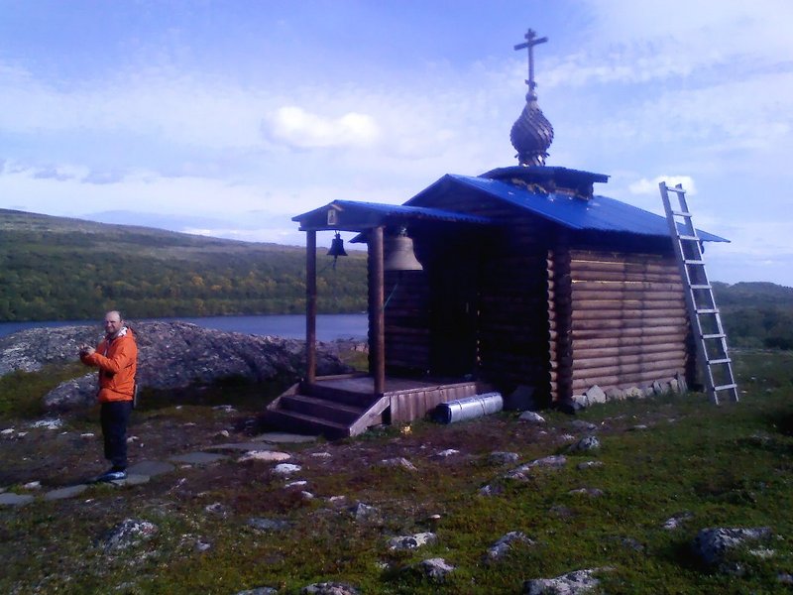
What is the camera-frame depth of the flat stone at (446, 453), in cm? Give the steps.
Edge pixels: (435, 455), (458, 450)
Actual size across the view ≈ 33.8 cm
Size in the image = √((458 - 435)² + (455 - 450)²) = 24 px
Focal length ≈ 680 px
Distance from the camera = focal length · actual size / size in the image = 680 · 33.8 / 24 = 957.7 cm
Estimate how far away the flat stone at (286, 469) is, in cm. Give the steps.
Edge pixels: (273, 469), (300, 469)
Actual size across the view ≈ 36.4 cm
Size in the image = 300 - 273 = 27 px
Distance from the camera = focal length · actual size / size in the image = 680 · 36.4 / 27 = 916.7 cm
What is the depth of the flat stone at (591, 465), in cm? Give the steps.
Edge pixels: (576, 466), (602, 463)
Actual size across the view ≈ 30.7 cm
Size in the image = √((602 - 576)² + (466 - 463)²) = 26 px
Distance from the camera = focal length · actual size / size in the image = 680 · 30.7 / 26 = 802.9 cm
